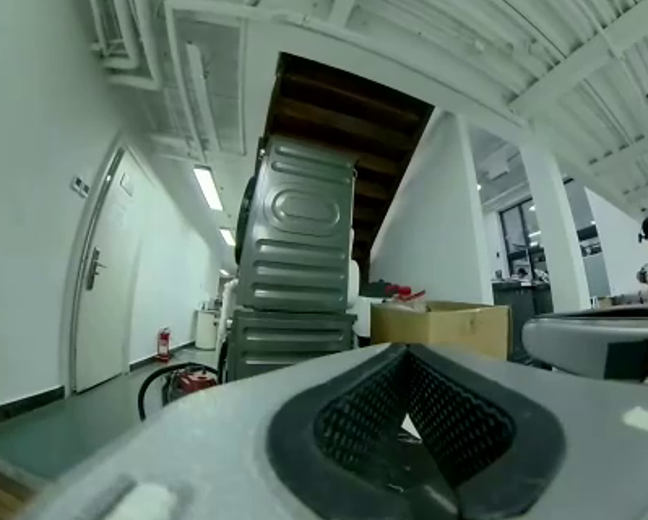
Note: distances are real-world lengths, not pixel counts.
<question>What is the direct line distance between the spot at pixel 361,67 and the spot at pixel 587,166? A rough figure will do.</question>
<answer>121 in</answer>
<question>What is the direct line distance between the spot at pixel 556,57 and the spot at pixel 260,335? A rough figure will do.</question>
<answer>100 in</answer>
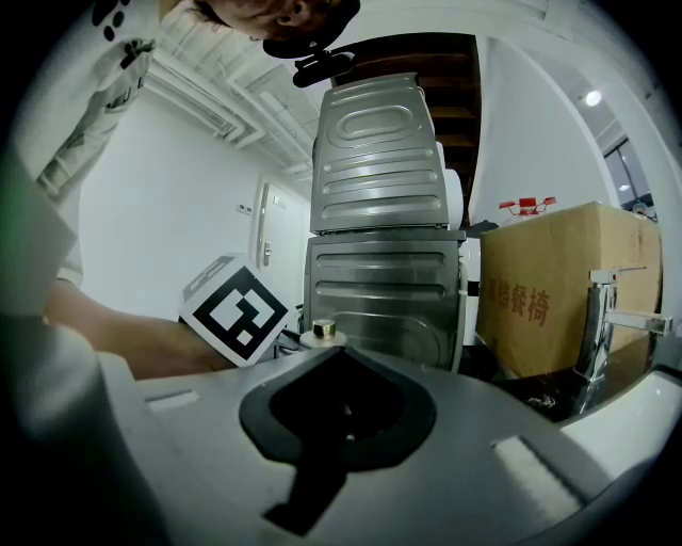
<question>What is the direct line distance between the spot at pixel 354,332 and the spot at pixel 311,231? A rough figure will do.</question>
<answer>15 in</answer>
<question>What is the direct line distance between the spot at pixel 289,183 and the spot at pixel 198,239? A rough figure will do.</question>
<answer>64 in</answer>
